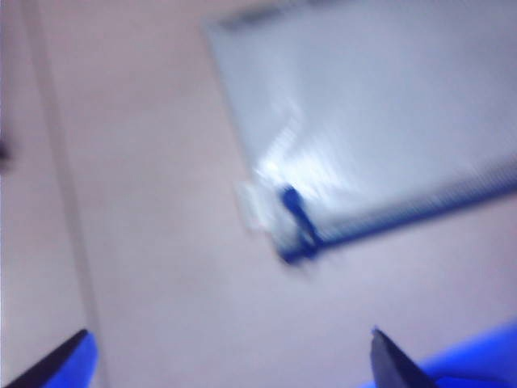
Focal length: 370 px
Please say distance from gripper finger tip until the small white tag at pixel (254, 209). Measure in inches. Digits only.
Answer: 7.7
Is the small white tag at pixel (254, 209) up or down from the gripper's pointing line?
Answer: down
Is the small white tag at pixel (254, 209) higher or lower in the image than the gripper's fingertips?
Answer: higher
